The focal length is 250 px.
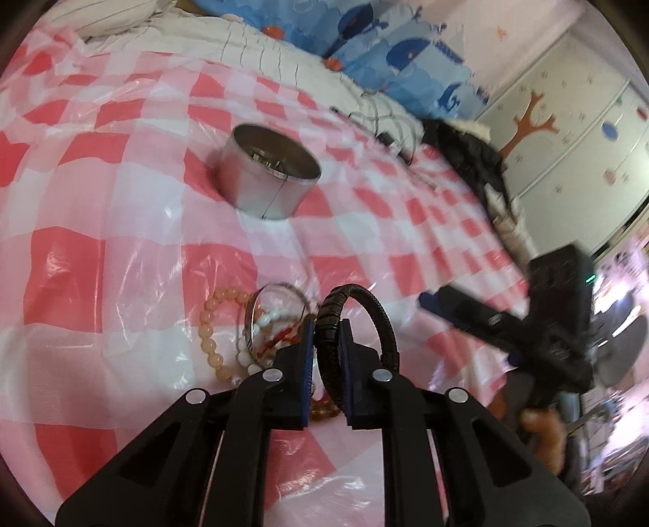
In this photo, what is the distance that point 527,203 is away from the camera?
1130 millimetres

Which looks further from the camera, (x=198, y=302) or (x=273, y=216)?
(x=273, y=216)

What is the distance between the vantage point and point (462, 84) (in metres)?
0.871

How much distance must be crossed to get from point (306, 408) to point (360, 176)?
355 millimetres

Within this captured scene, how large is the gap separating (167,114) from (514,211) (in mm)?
935

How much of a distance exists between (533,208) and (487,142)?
73.4 cm

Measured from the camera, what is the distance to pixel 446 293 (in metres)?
0.136

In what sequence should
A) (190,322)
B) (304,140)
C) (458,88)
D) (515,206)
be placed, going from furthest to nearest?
1. (458,88)
2. (515,206)
3. (304,140)
4. (190,322)

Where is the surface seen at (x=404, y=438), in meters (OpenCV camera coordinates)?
(0.020, 0.043, 0.049)

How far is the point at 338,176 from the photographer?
32.3cm

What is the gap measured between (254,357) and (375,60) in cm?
103.2

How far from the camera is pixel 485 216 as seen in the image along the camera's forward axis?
66.0 cm

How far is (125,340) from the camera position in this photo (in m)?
0.097

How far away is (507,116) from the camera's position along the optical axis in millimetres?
1138

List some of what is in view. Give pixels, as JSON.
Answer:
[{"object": "black braided bracelet", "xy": [367, 320]}, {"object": "thin metal bangle", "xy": [280, 292]}, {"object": "peach bead strand", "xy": [208, 331]}, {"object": "checked plastic sheet", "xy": [102, 251]}]

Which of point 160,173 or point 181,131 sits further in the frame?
point 181,131

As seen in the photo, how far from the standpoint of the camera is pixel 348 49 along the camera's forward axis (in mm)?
662

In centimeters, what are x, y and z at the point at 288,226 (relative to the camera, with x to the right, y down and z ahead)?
(-3.3, -3.6, 23.7)
